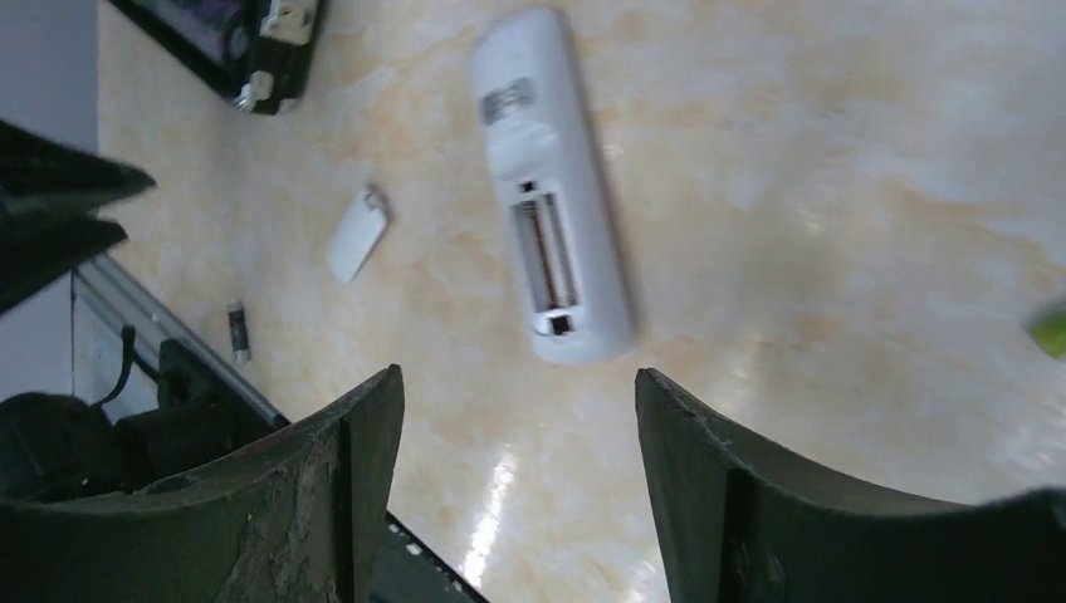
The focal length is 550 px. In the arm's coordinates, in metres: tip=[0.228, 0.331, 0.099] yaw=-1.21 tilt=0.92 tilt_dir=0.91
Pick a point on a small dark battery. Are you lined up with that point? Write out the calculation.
Small dark battery: pixel (238, 327)
Where the gripper would land, going straight down: (638, 335)
Error right in the picture: about -0.304 m
Error up in the picture: about -0.025 m
Picture right, in the arm's axes = (cos(yaw), sin(yaw)) = (cos(-1.21), sin(-1.21)) = (0.353, -0.936)
Picture up, in the arm's axes = (-sin(yaw), cos(yaw)) = (0.936, 0.353)
Move = error right * picture right + error up * picture up = -0.304 * (0.353, -0.936) + (-0.025) * (0.936, 0.353) = (-0.131, 0.276) m
Target = tip + move = (0.228, 0.331) + (-0.131, 0.276) = (0.097, 0.607) m
Length of the move = sqrt((-0.131)^2 + 0.276^2) = 0.306 m
Lined up (within 0.02 m)? 0.306 >= 0.02, so no
